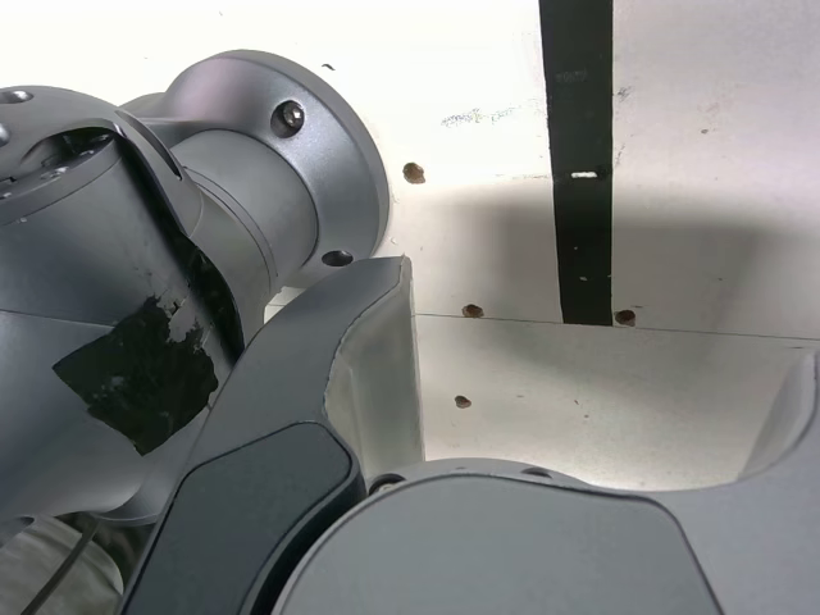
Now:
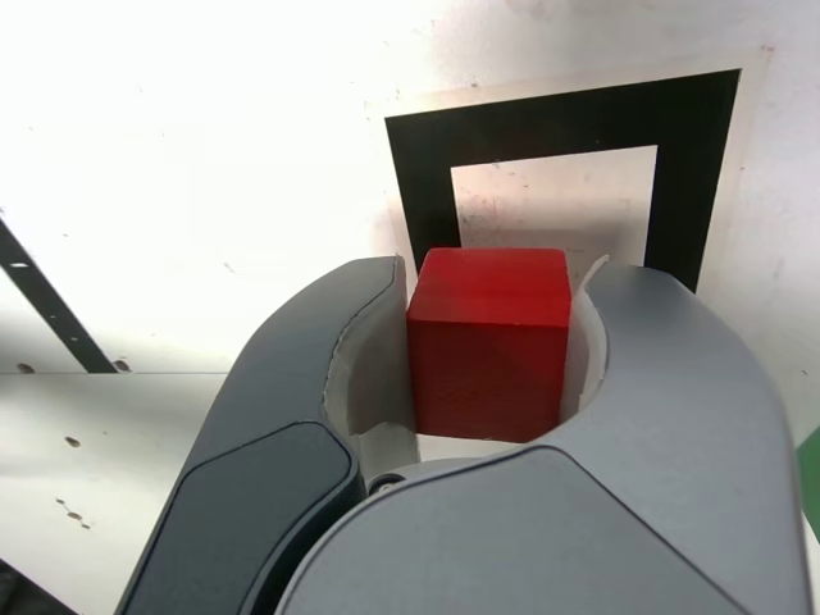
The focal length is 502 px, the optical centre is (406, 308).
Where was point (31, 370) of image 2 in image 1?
[479, 314]
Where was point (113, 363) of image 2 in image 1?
[615, 313]
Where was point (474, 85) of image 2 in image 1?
out of view
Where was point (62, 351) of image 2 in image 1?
[548, 293]
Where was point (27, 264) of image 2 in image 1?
[597, 173]
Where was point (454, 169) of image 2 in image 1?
out of view
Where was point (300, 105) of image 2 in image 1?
out of view
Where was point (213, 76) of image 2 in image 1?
out of view
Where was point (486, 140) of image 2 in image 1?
out of view
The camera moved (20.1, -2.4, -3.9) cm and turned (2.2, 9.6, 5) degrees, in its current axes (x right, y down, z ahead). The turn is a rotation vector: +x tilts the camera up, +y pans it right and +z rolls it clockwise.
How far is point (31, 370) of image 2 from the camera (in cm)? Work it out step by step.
Match in image 1: (479, 314)
Lens distortion: small
Corrected for the turn = (479, 314) rotated by (-2.2, -9.6, -5) degrees = (396, 330)
Disparity in x = 396 − 31 = 365 px
Pixels from centre = 396 − 406 = -10 px
Depth = (focal length × move right − pixels from centre × move ahead) / disparity = (502 × 20.1 − (-10) × (-3.9)) / 365 = (10090.2 − 39) / 365 = 10051.2 / 365 = 27.5 cm
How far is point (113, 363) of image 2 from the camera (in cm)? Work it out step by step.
Match in image 1: (615, 313)
Lens distortion: small
Corrected for the turn = (615, 313) rotated by (-2.2, -9.6, -5) degrees = (523, 318)
Disparity in x = 523 − 113 = 410 px
Pixels from centre = 523 − 406 = 117 px
Depth = (focal length × move right − pixels from centre × move ahead) / disparity = (502 × 20.1 − 117 × (-3.9)) / 410 = (10090.2 − (-456.3)) / 410 = 10546.5 / 410 = 25.7 cm
